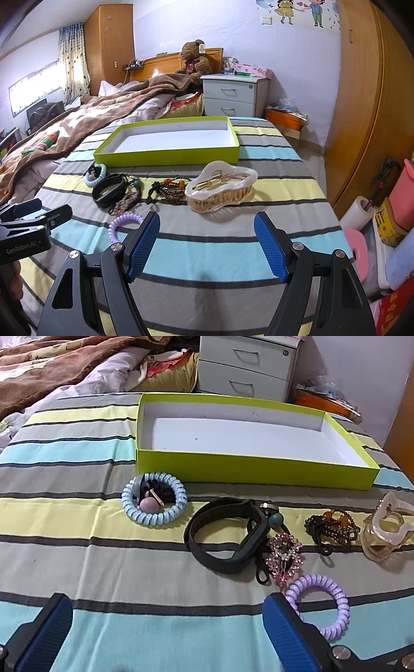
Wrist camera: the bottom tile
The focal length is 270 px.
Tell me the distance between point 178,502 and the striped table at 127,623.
0.104 m.
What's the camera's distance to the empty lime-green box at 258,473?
0.254 m.
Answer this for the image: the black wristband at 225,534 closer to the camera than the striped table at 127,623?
Nope.
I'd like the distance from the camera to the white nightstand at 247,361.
0.963 m.
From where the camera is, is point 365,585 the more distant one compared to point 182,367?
Nope.
